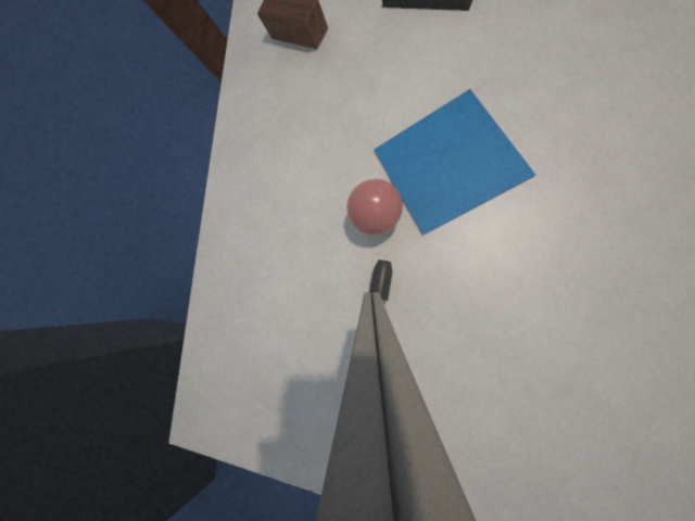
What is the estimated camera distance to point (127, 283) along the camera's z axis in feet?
4.922

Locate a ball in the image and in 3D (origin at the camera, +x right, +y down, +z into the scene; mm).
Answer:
[374,206], at (17, -34, 162)

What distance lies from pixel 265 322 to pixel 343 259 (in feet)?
0.287

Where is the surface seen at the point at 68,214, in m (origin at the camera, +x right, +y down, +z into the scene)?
(-1.941, -0.322, 1.758)

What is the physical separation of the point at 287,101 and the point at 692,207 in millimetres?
300

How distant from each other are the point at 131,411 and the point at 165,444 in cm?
22.1

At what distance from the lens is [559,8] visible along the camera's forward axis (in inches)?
7.14

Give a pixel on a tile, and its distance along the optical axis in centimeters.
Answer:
(452, 162), 18.6 centimeters

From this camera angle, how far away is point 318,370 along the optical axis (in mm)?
198

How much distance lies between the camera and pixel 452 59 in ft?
0.655

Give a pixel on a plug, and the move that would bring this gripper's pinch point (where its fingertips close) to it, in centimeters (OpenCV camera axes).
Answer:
(381, 279), offset (1.4, -0.3, 6.5)

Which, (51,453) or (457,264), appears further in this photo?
(51,453)

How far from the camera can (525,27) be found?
0.187m

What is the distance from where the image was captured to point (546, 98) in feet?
0.578

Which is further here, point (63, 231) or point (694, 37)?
point (63, 231)

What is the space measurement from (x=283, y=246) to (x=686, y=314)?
261 millimetres

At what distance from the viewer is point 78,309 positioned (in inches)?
62.83

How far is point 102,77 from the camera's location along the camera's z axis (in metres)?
1.860

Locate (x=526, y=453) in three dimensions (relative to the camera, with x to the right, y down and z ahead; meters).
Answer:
(0.109, 0.117, 0.153)

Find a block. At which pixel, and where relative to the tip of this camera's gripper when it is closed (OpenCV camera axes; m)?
[294, 21], offset (-0.056, -0.224, 0.105)

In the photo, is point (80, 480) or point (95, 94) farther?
point (95, 94)
